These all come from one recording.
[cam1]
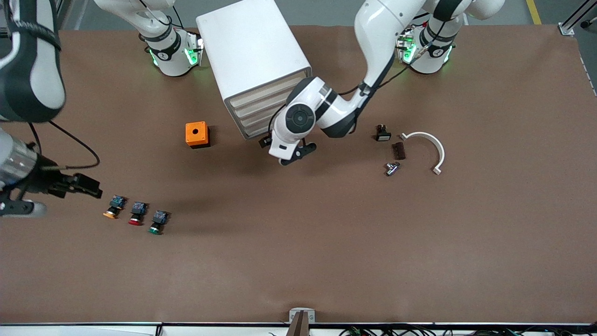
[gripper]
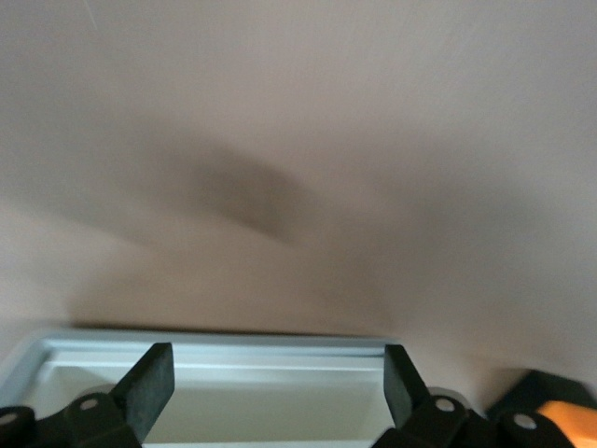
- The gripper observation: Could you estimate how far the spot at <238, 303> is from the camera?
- 10.8 in
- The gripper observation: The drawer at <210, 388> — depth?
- 10.9 in
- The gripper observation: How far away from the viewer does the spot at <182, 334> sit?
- 11.1 in
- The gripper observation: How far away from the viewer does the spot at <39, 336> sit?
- 10.1 in
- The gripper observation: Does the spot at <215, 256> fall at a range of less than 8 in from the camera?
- no
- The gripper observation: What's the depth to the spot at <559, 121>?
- 8.4 in
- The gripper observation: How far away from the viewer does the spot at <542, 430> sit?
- 3.6 in
